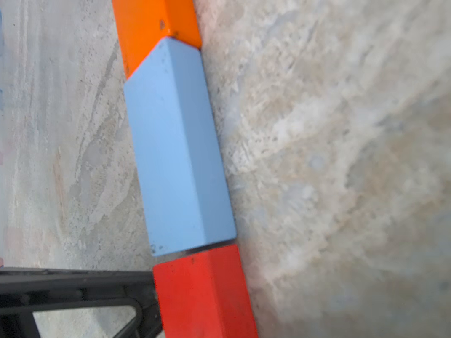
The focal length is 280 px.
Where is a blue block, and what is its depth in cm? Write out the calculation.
Location: (179, 163)
Edge pixels: (154, 47), (195, 247)
Size in the image = √((195 - 154)² + (247 - 47)²) = 204 px
Actual size ≈ 6.0 cm
Depth = focal length · actual size / size in the image = 280 · 6.0 / 204 = 8.2 cm
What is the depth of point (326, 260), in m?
0.070
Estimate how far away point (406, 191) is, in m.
0.058
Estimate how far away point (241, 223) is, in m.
0.088
